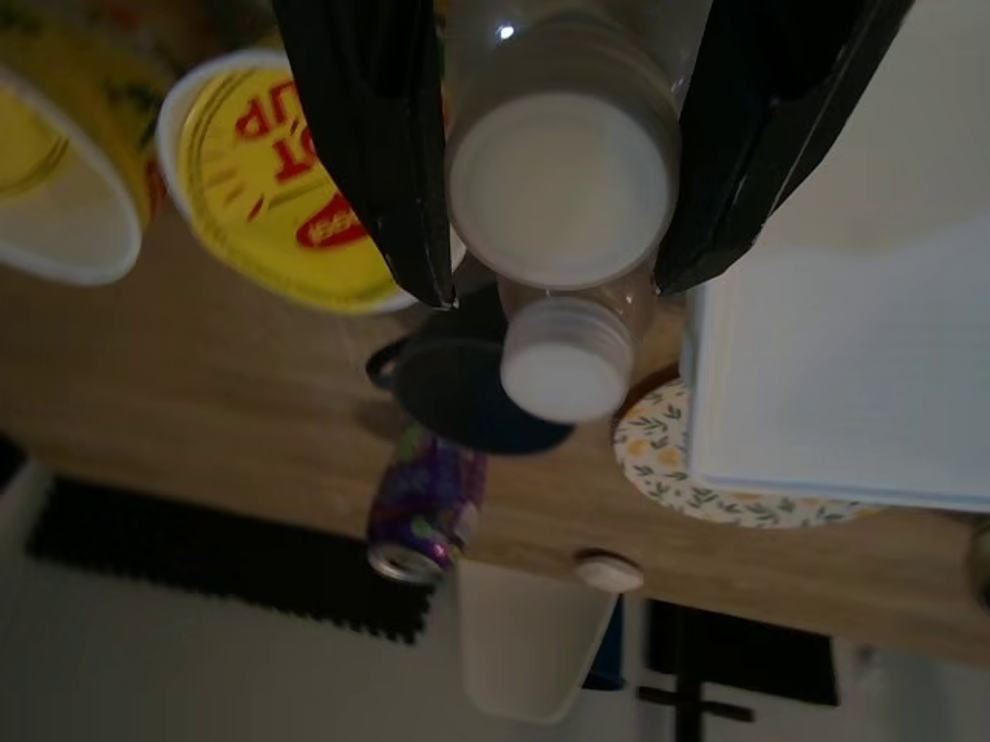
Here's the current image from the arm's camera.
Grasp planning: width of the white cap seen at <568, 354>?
2.9 centimetres

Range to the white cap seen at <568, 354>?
13.5 centimetres

